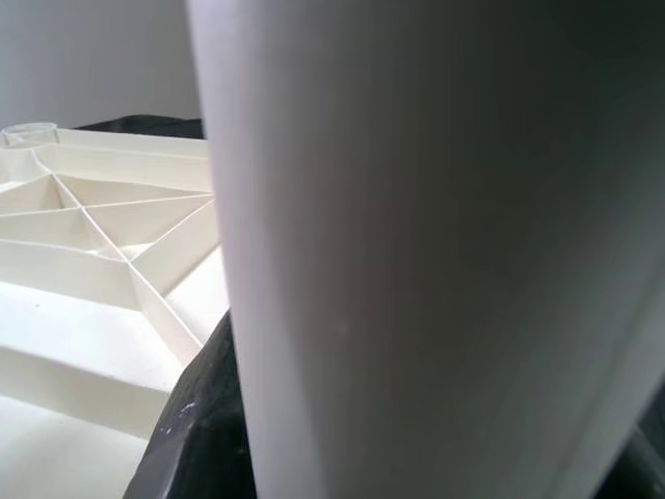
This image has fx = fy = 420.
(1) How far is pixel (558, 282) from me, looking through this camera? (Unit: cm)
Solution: Around 5.5 centimeters.
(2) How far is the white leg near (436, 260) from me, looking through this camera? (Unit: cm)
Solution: Around 5.3 centimeters.
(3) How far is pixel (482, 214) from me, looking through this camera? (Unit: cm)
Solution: Around 5.1 centimeters.
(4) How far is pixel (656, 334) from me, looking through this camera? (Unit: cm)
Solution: Around 6.6 centimeters.
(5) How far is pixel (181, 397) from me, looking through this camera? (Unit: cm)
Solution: Around 6.7 centimeters.
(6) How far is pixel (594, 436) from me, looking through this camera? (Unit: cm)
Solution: Around 6.8 centimeters.
